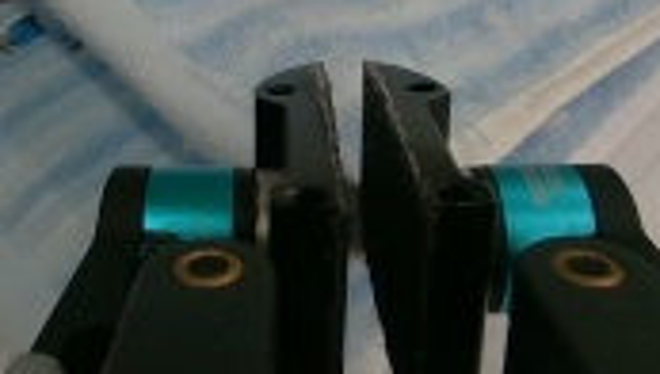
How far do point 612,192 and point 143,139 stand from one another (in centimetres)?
11.1

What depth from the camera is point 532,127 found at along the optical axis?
18.0cm

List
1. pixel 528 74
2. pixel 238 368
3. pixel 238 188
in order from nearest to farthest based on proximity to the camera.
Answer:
pixel 238 368
pixel 238 188
pixel 528 74

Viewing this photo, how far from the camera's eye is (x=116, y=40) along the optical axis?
173 mm

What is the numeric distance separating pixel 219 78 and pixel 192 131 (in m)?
0.019

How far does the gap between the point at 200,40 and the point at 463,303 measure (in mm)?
123

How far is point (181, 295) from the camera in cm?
6.6

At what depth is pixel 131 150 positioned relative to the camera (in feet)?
0.556

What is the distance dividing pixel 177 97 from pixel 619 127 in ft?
0.313

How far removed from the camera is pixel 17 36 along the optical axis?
0.183 m

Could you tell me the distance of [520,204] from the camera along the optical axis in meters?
0.082

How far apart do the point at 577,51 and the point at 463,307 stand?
0.130 m

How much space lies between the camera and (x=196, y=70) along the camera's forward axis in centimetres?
17.5

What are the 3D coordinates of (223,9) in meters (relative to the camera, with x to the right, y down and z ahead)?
(-0.025, -0.042, 0.193)

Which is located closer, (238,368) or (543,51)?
(238,368)

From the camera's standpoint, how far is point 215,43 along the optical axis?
18.6 cm

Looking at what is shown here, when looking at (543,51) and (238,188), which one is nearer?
(238,188)

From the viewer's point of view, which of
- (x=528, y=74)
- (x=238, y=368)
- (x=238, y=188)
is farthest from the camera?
(x=528, y=74)

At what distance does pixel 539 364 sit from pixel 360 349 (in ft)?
0.262

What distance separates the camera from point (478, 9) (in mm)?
200

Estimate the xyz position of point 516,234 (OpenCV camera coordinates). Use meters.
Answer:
(0.017, 0.004, 0.081)

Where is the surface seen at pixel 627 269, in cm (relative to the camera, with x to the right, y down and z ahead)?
(2.4, 0.7, 7.2)

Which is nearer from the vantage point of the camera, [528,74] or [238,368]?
[238,368]
